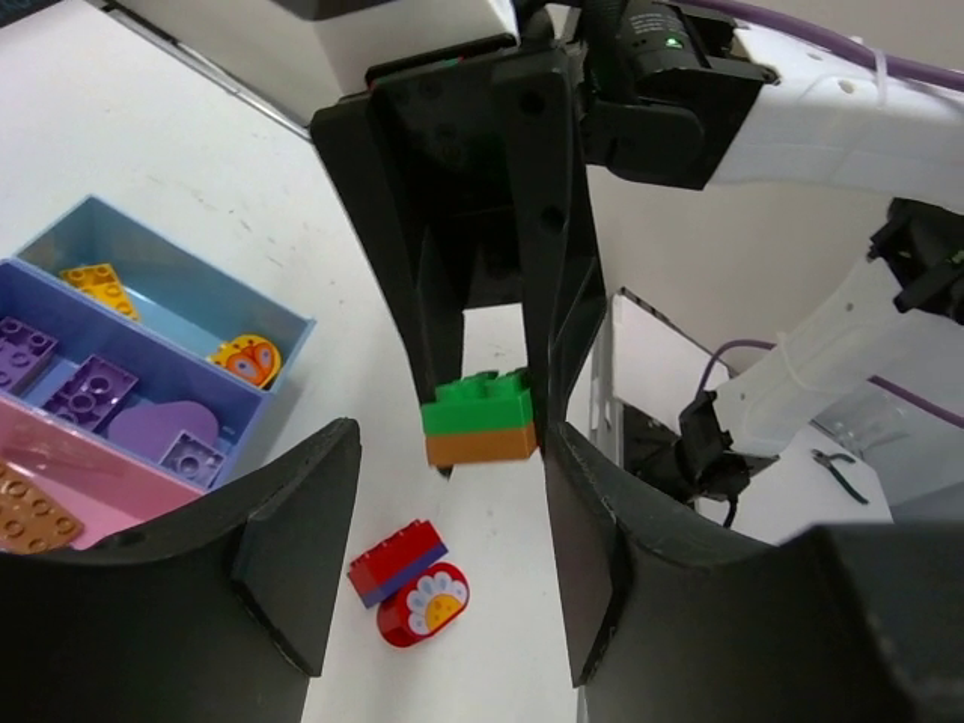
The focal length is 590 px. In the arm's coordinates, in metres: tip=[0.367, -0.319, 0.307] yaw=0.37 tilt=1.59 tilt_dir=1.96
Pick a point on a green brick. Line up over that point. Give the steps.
Green brick: at (484, 402)
Where the gripper would land: (198, 675)
Error right in the image: about 0.016 m
Error up in the image: about 0.023 m
Image right, in the arm's axes = (cos(yaw), sin(yaw)) = (cos(0.37), sin(0.37)) = (0.932, 0.362)
Image up, in the arm's axes = (-sin(yaw), cos(yaw)) = (-0.362, 0.932)
Move = error right * image right + error up * image up = 0.016 * (0.932, 0.362) + 0.023 * (-0.362, 0.932) = (0.007, 0.027) m
Target = tip + move = (0.367, -0.319) + (0.007, 0.027) = (0.374, -0.292) m
Length of the move = sqrt(0.007^2 + 0.027^2) = 0.028 m
Lined up before moving (within 0.02 m)? 0.028 >= 0.02, so no
